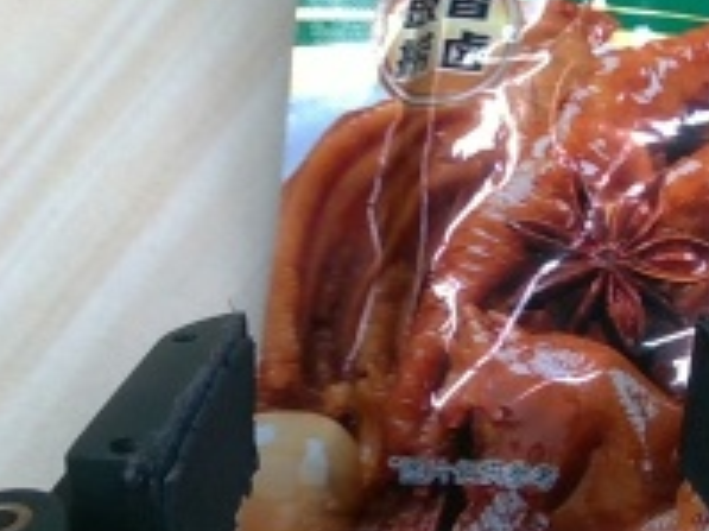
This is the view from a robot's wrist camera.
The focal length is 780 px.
1. If you stretched a string from the surface at 625,147 straight to the surface at 365,408, how long would it be?
The vector from the surface at 625,147 to the surface at 365,408 has a length of 6.5cm.
2. Taking 20cm as the threshold, is the surface at 365,408 beyond it from the camera?
No
3. In this picture, how far from the camera is the surface at 603,194?
The surface at 603,194 has a depth from the camera of 13.3cm.
4. Can you tell how far the surface at 625,147 is from the camera?
The camera is separated from the surface at 625,147 by 13.7cm.
5. Checking: how far is the surface at 290,365 from my camera right now?
Looking through the camera, the surface at 290,365 is about 13.0cm away.
6. dist the surface at 244,197 to the surface at 290,365?
A string stretched from the surface at 244,197 to the surface at 290,365 would measure 3.9cm.
